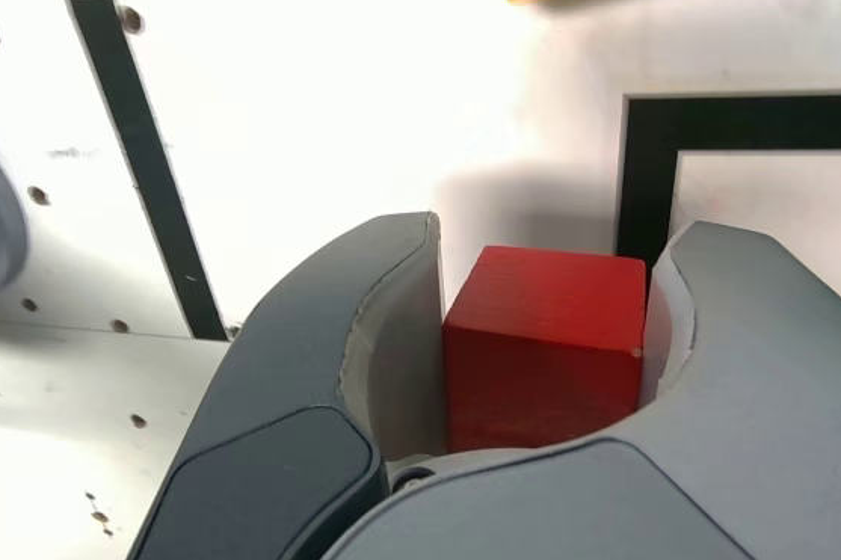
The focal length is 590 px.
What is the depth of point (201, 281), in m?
0.26
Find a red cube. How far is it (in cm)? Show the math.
Pixel: (542, 325)
Endpoints: (445, 348), (641, 356)
Span in pixels = sqrt((641 - 445)^2 + (356 - 348)^2) = 196 px
Actual span: about 3.8 cm
Depth = focal length * actual span / span in pixels = 590 * 3.8 / 196 = 11.4 cm
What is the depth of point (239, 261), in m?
0.25
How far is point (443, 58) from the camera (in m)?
0.19
